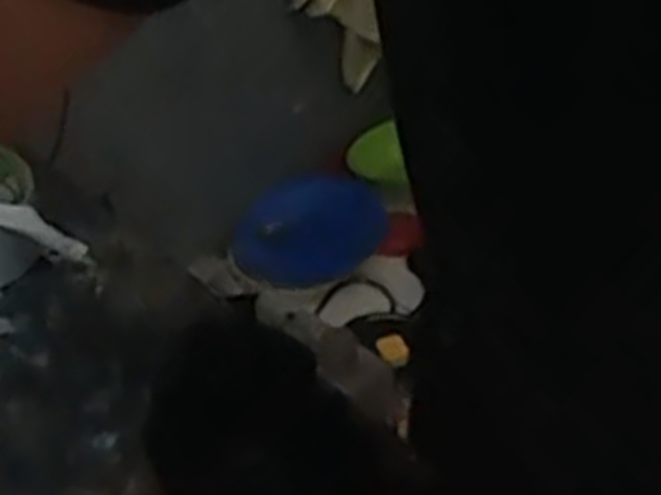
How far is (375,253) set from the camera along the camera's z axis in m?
1.731

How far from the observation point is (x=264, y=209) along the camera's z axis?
1.731 m

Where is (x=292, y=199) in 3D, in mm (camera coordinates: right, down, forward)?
(-56, -72, 1752)

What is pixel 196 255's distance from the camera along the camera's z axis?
168.5cm

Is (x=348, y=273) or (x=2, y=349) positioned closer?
(x=2, y=349)

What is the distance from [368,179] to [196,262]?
304 mm

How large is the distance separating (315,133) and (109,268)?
3.574 ft

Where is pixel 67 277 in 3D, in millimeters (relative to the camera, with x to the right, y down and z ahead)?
(-156, 18, 693)

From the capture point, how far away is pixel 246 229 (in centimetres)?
171.0

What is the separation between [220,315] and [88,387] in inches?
3.56

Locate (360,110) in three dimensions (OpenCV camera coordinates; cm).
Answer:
(4.7, -21.2, 182.1)

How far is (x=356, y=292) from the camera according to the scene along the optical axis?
67.06 inches

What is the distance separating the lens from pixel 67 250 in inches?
26.82

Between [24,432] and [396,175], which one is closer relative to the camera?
[24,432]

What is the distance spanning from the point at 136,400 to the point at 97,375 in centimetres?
2.9

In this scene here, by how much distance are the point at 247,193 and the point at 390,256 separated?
0.755 feet

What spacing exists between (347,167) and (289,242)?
170 mm

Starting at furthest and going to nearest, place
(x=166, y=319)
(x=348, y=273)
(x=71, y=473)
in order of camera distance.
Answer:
(x=348, y=273)
(x=166, y=319)
(x=71, y=473)

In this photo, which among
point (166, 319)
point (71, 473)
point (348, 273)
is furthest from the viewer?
point (348, 273)

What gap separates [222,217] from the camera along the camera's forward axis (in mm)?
1702

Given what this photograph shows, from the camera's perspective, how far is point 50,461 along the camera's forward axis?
0.606 metres

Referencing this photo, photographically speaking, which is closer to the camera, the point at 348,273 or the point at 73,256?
the point at 73,256

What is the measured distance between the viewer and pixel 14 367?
64.3 centimetres
